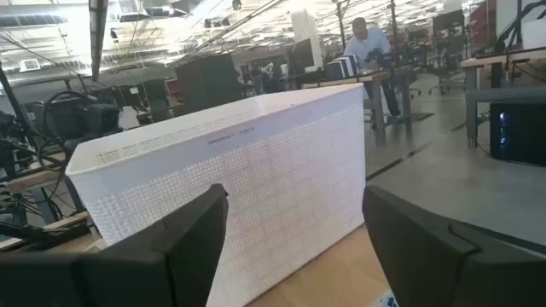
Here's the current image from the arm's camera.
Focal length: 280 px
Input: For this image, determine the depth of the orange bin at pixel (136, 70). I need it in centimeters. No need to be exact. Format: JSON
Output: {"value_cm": null}
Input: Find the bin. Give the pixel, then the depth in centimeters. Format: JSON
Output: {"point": [257, 171], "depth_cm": 31}
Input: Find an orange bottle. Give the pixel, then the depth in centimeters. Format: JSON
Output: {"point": null, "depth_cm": null}
